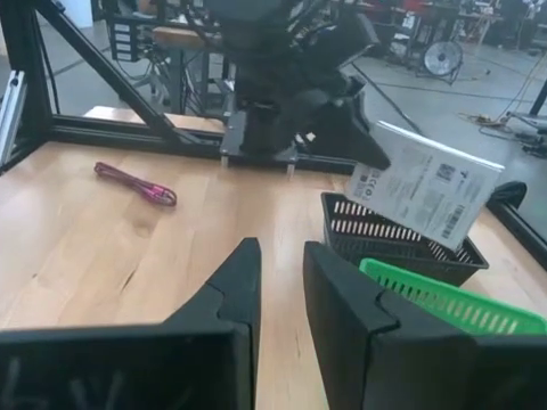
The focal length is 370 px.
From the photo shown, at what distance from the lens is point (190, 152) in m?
0.598

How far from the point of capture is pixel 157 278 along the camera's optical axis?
14.31 inches

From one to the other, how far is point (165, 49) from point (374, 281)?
6.376 feet

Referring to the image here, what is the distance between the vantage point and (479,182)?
0.340 meters

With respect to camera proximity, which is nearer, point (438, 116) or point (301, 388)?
point (301, 388)

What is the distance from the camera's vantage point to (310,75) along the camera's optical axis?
35.8 cm

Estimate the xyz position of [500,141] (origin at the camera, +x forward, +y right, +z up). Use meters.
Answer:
(3.636, 2.183, 0.609)

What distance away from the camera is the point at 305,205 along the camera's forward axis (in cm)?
52.3

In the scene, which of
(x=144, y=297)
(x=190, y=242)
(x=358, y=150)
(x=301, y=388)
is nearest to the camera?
(x=301, y=388)

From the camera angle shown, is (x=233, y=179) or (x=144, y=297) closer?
(x=144, y=297)

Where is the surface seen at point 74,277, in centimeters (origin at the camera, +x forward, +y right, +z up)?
(34.7, -19.3, -7.0)

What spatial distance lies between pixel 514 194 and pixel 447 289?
34.7cm

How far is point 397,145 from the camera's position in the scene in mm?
365

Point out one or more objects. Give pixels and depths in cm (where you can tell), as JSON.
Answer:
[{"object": "barcode-printed packet", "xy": [423, 181], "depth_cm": 36.2}, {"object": "mesh basket", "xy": [393, 246]}]

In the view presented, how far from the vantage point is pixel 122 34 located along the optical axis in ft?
5.744

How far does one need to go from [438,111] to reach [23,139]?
4224 mm

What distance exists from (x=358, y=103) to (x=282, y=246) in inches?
7.09

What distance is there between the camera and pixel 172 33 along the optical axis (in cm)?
168.5
